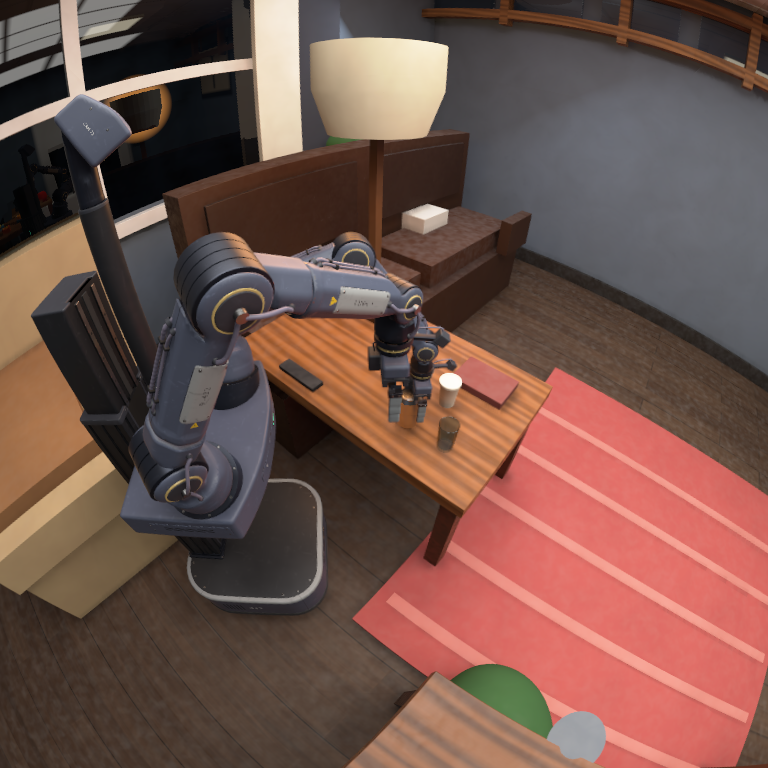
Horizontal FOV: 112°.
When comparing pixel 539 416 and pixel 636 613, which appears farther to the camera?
pixel 539 416

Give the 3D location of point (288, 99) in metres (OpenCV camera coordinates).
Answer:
(-0.574, -1.710, 1.888)

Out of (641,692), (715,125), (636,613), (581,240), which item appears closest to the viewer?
(641,692)

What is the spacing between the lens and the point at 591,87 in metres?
2.04

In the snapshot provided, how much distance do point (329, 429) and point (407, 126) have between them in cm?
135.1

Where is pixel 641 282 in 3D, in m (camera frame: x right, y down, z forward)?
(2.103, -0.829, 2.665)

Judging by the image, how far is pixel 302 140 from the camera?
2.15 meters

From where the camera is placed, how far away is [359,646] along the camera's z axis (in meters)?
1.18

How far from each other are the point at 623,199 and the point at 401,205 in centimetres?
177.4

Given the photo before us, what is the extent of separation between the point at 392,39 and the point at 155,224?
1664mm

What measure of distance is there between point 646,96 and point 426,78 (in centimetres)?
228.1

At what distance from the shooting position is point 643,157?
83.02 inches

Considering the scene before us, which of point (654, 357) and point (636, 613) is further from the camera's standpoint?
point (654, 357)

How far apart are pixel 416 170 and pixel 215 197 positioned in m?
1.33

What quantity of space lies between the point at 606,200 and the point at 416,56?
7.931 ft

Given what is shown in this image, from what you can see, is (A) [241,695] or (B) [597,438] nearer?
(A) [241,695]

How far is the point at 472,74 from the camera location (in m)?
2.55

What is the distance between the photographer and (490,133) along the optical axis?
280.8 cm

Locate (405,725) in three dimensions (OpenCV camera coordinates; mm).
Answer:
(35, 551, 466)

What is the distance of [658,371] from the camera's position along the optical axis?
7.519ft

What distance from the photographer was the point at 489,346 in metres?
2.40

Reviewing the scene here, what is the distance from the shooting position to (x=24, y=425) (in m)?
1.07

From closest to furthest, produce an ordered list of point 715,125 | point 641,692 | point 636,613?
point 641,692, point 636,613, point 715,125
